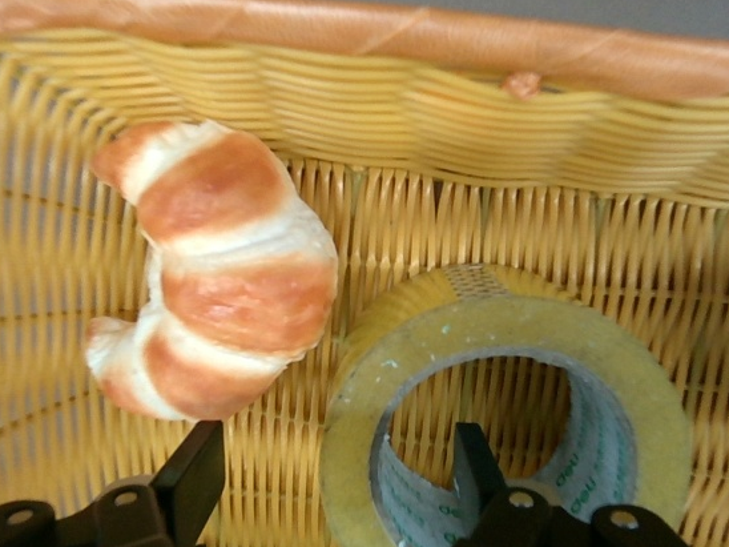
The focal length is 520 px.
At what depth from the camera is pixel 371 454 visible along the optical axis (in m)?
0.16

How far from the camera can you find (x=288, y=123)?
0.16m

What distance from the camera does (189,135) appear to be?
0.499 feet

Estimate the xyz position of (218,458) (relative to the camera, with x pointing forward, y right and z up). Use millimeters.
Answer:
(154, -43, -55)

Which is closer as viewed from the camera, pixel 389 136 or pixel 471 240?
pixel 389 136

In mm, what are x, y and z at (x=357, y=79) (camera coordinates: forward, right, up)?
(131, -2, 50)

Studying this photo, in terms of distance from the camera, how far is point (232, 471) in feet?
0.69

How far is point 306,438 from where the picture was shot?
0.676ft

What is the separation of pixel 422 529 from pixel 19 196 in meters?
0.17

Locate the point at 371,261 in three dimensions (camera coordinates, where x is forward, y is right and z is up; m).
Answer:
(0.189, 0.003, 0.004)

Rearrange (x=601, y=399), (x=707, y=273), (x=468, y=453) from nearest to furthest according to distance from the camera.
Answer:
(x=468, y=453), (x=601, y=399), (x=707, y=273)

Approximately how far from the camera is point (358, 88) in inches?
5.33

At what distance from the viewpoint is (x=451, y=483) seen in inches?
8.12

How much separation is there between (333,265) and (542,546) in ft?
0.30

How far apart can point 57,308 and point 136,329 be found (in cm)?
3.3

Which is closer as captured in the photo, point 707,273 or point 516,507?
point 516,507

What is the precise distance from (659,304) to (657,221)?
30mm

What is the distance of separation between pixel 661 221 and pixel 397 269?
0.316 feet

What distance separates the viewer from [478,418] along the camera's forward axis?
20.2 cm

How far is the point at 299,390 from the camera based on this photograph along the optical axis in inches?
7.87

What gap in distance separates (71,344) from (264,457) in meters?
0.08

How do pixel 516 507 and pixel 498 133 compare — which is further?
pixel 498 133

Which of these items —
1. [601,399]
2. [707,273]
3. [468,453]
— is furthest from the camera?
[707,273]
